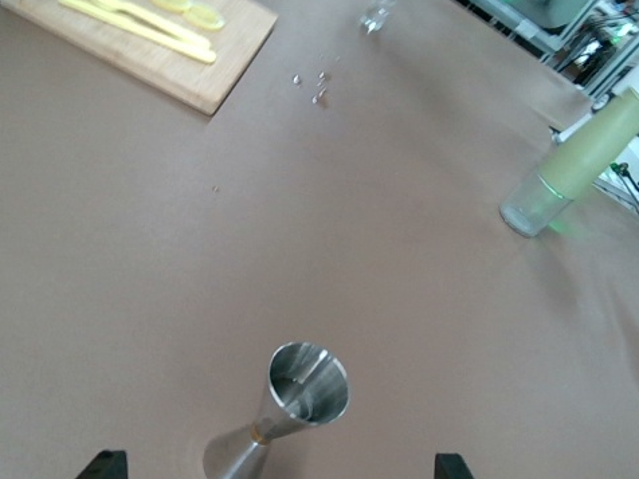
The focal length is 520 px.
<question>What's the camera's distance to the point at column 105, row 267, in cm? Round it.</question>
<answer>39 centimeters</answer>
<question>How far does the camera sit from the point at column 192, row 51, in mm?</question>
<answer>623 millimeters</answer>
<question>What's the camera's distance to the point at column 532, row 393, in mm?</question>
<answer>541 millimeters</answer>
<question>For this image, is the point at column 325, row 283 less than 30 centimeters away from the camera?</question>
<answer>nope</answer>
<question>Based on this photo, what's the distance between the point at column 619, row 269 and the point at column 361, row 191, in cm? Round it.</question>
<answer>53 centimeters</answer>
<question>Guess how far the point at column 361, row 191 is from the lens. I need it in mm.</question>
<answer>645 millimeters</answer>
